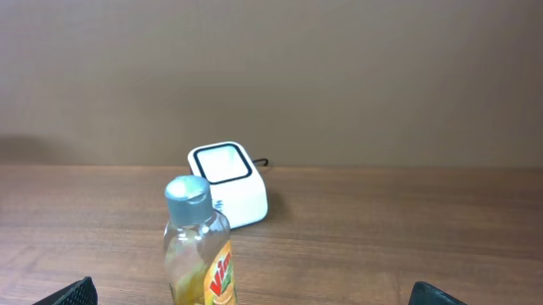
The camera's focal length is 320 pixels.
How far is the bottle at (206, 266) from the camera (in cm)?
22.9
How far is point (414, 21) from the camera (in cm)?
48.3
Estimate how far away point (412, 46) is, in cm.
49.9
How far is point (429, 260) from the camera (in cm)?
37.0
